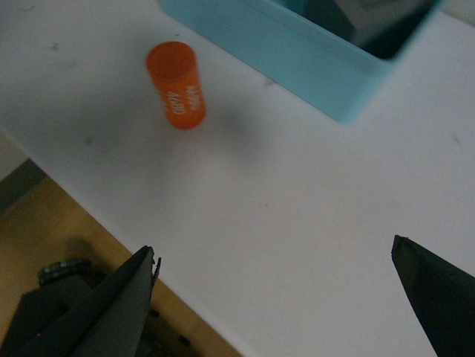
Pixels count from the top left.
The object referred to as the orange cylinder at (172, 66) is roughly 4 inches long.
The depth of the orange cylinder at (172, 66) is 10 inches.
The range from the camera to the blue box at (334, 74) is 11 inches.
